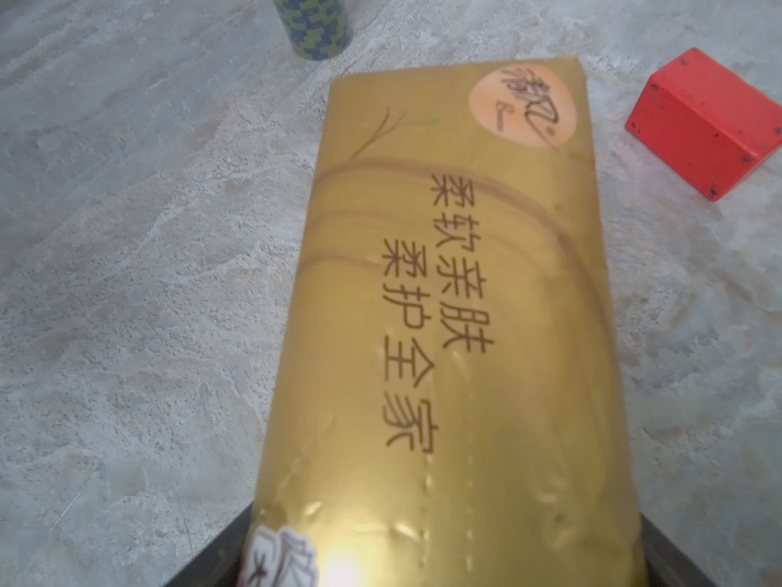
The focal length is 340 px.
Operator: In the real world, how long is the red block @ (712, 122)?
Robot: 5.8 centimeters
Operator: Which is nearer to the camera, would you say: the small patterned can @ (311, 13) or the red block @ (712, 122)?
Robot: the red block
Operator: Please determine how far apart the red block @ (712, 122) and the small patterned can @ (311, 13) are.
Robot: 22.2 centimeters
